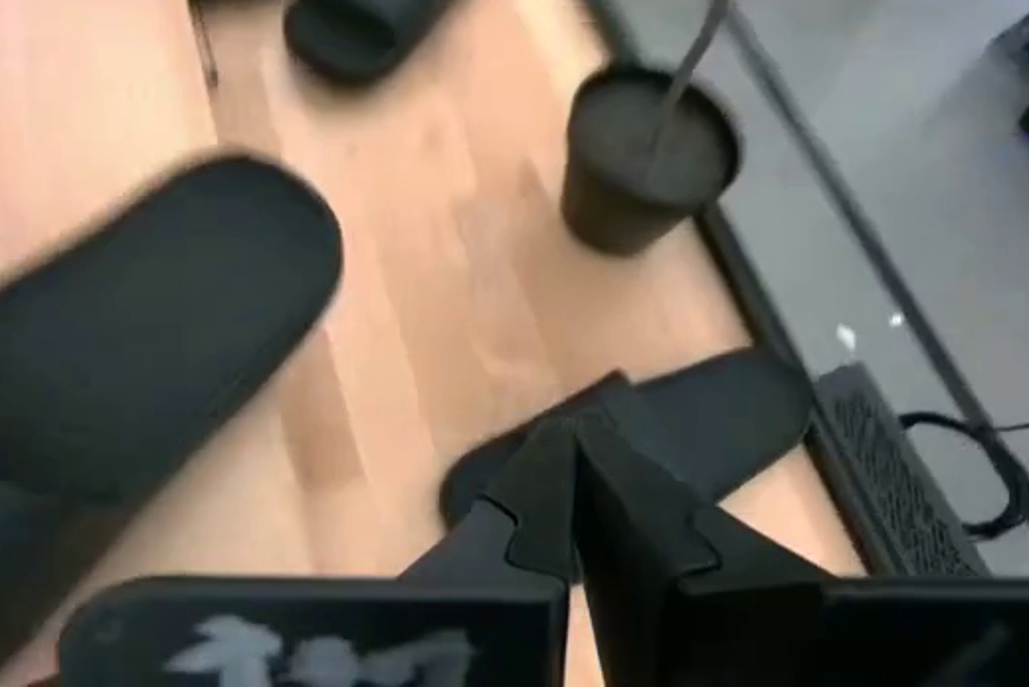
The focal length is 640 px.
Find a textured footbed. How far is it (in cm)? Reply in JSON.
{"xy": [78, 379], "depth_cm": 20.4}
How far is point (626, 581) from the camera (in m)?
0.071
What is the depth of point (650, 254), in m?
0.491
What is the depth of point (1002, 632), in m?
0.034
